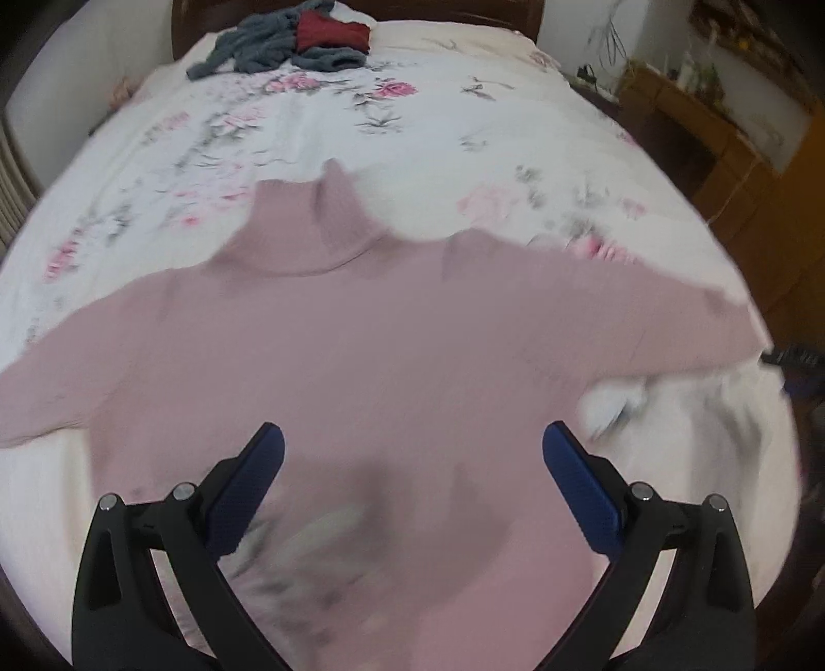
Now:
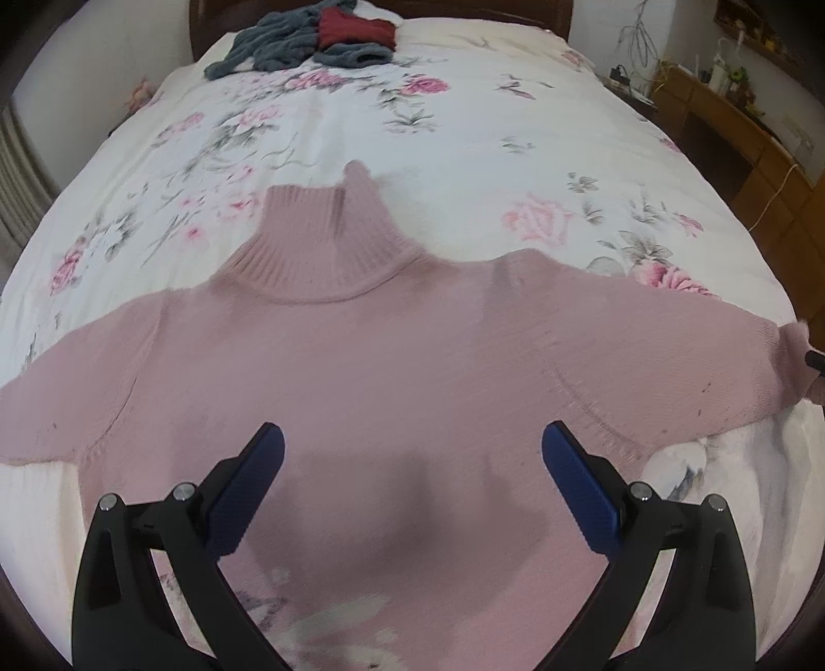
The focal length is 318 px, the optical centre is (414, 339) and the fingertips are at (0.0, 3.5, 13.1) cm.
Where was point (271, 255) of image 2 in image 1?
[261, 238]
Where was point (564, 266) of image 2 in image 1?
[506, 242]
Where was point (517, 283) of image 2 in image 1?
[466, 256]
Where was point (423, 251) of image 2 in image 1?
[388, 231]
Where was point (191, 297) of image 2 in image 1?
[192, 274]
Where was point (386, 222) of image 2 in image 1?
[358, 209]
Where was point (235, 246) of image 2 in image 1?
[229, 232]
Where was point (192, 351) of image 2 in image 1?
[194, 318]
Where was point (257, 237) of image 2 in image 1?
[248, 224]
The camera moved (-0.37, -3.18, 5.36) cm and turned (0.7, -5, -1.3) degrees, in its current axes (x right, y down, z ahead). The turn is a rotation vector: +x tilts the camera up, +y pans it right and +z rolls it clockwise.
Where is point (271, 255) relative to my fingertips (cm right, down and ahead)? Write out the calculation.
Same point in image 1: (261, 238)
Lens distortion: too large to triangulate
Depth: about 25.7 cm
Right of the camera: about -12.7 cm
Down from the camera: about -7.5 cm
From the fingertips = (right, down, depth) - fingertips = (-12.7, -7.5, 25.7) - (0.0, 3.5, 13.1) = (-12.7, -11.0, 12.6) cm
Between the fingers? no
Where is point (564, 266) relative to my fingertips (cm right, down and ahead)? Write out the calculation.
Same point in image 1: (506, 242)
Lens distortion: too large to triangulate
Depth: about 24.4 cm
Right of the camera: about 12.8 cm
Down from the camera: about -6.2 cm
From the fingertips = (right, down, depth) - fingertips = (12.8, -6.2, 24.4) - (0.0, 3.5, 13.1) = (12.8, -9.7, 11.3) cm
Between the fingers? no
